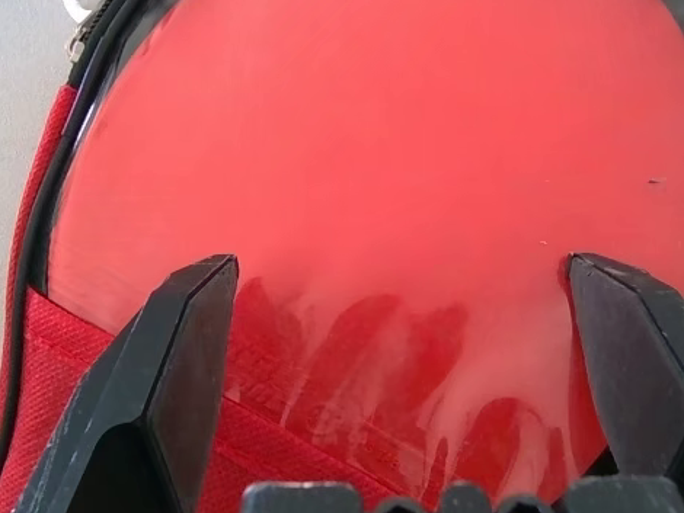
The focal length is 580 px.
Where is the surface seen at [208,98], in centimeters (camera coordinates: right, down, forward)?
(-3.3, -4.0, 14.4)

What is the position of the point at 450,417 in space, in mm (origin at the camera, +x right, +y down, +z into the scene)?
(22, 33, 118)

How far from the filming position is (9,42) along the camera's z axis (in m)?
0.181

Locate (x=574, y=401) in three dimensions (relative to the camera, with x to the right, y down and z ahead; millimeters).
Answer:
(47, 29, 114)

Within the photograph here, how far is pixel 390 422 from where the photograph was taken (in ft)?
0.396

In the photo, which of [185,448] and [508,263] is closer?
[185,448]

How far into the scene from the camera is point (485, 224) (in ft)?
0.413

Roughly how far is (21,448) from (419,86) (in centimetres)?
12.2

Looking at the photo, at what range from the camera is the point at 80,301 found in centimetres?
13.6

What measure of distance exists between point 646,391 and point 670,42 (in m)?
0.086

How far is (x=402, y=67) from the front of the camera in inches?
5.41

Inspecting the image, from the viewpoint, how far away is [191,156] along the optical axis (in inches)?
5.53

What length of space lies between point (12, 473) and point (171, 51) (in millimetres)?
107

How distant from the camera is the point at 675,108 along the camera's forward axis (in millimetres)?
124

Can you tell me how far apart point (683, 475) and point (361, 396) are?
0.201ft

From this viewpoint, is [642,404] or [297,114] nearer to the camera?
[642,404]

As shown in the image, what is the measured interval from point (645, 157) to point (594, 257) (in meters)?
0.029

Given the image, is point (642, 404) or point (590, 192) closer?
point (642, 404)

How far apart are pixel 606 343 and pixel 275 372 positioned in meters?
0.067

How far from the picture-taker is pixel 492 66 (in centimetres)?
13.4

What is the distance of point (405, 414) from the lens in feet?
0.395
